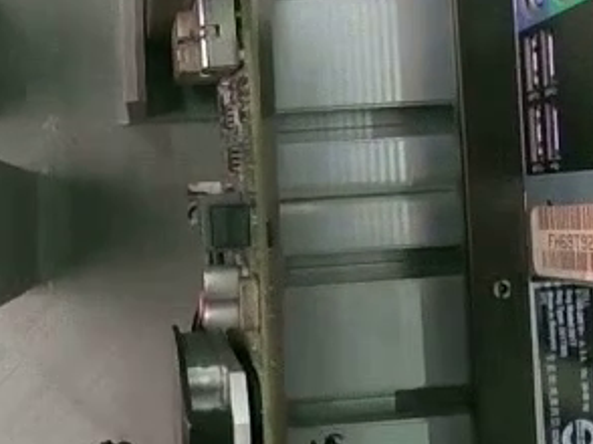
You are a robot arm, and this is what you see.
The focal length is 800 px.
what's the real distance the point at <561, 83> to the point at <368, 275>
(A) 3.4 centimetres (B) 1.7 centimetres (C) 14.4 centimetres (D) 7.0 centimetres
D
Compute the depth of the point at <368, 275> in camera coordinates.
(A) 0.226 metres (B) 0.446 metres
A
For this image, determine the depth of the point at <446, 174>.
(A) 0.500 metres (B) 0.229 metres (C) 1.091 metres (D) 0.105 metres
B
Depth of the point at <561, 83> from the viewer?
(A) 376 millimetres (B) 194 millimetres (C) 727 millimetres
B
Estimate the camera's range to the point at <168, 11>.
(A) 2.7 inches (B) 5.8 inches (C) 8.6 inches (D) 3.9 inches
B
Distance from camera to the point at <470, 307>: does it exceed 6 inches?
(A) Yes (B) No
A
